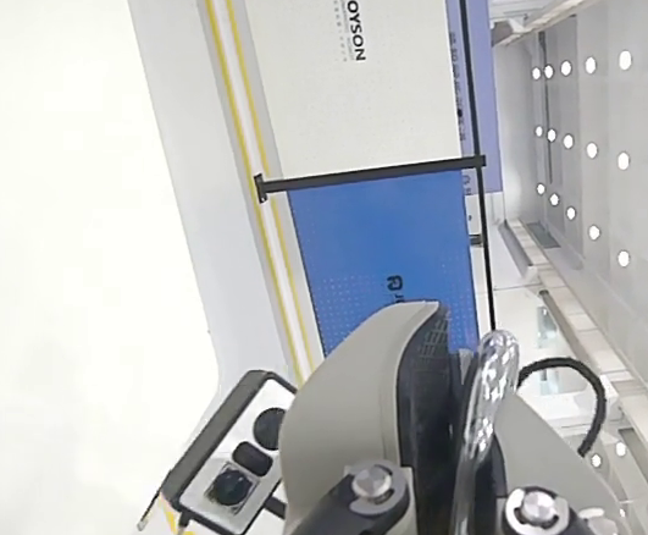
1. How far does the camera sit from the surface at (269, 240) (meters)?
about 3.322 m
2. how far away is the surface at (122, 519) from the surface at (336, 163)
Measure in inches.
about 110.5 in
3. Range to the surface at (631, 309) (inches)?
about 399.1 in
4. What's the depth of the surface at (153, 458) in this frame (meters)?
about 0.523 m
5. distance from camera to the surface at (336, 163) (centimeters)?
about 316.8 cm
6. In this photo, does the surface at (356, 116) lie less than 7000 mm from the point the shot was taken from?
yes
